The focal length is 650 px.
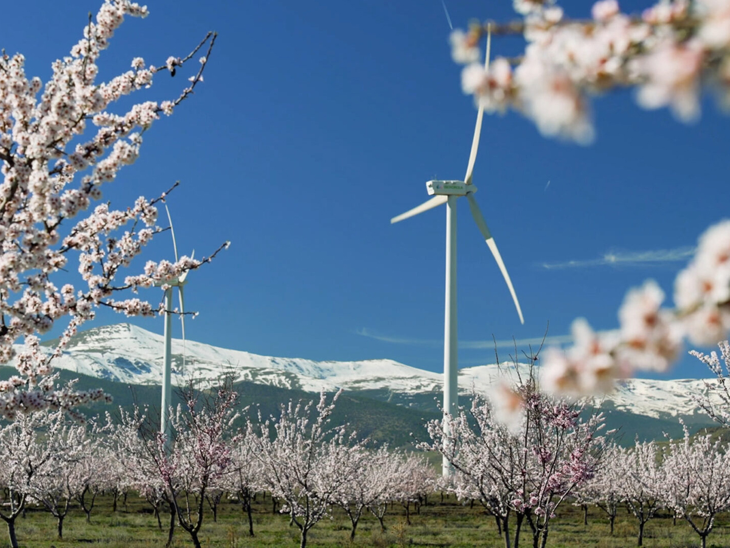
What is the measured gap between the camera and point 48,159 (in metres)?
6.79

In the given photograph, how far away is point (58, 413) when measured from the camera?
26.1m

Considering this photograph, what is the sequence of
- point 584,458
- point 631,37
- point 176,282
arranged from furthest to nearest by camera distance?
point 176,282 → point 584,458 → point 631,37

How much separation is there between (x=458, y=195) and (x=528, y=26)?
4333 cm

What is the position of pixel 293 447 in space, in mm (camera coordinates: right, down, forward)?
(-3056, 7401, 27922)

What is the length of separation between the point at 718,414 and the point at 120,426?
33.4 metres

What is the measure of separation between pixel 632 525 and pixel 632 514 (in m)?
15.7

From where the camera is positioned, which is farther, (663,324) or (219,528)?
(219,528)

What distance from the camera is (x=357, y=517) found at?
35.0 m

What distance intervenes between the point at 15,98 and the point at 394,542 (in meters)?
30.4

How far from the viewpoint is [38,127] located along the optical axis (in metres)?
6.96

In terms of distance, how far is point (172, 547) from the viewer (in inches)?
1070

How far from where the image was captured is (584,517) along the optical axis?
1949 inches

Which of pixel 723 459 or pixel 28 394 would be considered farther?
pixel 723 459

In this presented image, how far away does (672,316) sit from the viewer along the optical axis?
1.88m

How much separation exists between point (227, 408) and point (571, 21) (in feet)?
57.7

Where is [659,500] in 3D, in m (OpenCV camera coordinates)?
(21.10, 16.26, 46.84)

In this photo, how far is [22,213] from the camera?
7.13 meters

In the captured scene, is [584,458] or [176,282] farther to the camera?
[176,282]

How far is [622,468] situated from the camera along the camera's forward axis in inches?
1859

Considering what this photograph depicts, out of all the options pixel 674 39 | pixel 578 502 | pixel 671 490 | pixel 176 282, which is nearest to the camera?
pixel 674 39

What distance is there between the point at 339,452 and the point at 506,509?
16.2 metres

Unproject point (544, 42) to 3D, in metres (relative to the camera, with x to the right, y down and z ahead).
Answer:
(0.66, -0.86, 2.42)
